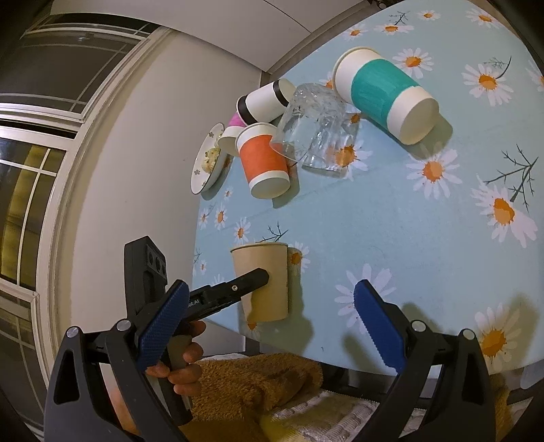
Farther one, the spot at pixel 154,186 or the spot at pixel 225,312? Between the spot at pixel 154,186 and the spot at pixel 225,312, the more distant from the lens is the spot at pixel 154,186.
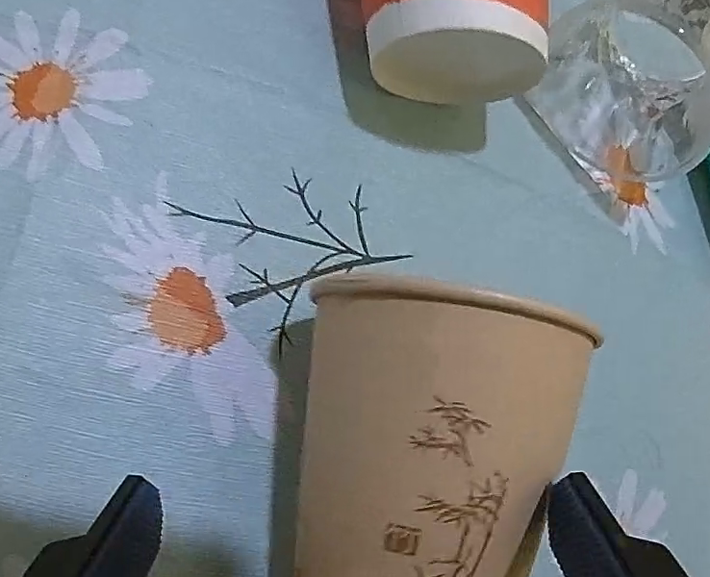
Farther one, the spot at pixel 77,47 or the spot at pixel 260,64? Between the spot at pixel 77,47 and the spot at pixel 260,64, the more distant from the lens is the spot at pixel 260,64.
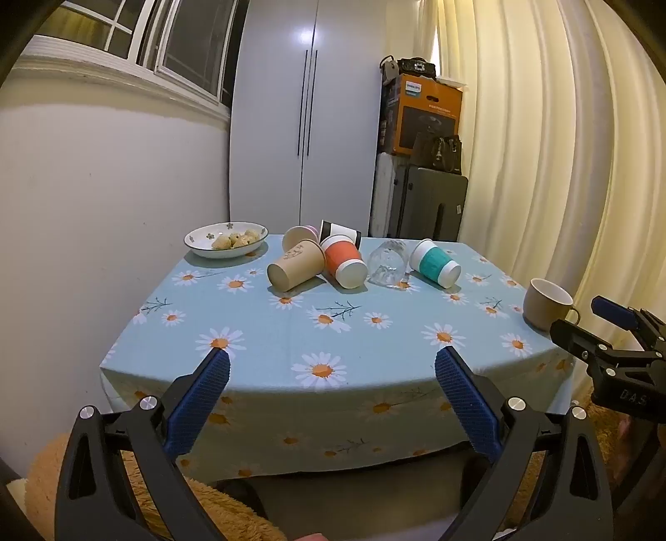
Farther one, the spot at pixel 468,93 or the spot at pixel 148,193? Between the spot at pixel 468,93 and the spot at pixel 148,193, the more distant from the lens is the spot at pixel 468,93.
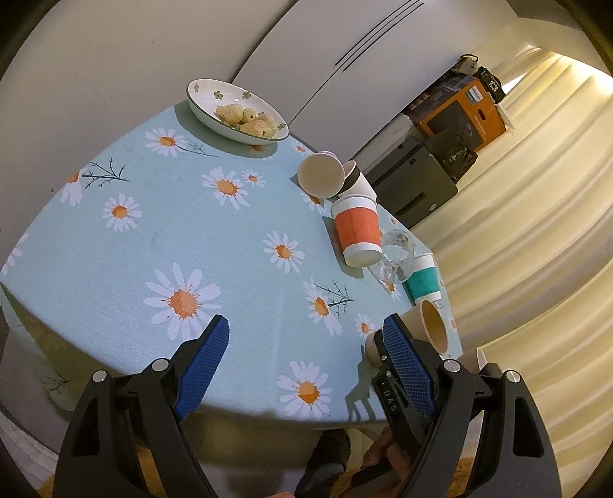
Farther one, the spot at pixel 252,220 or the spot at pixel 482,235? Between the spot at pixel 252,220 and the spot at pixel 482,235, the more distant from the lens is the spot at pixel 482,235.
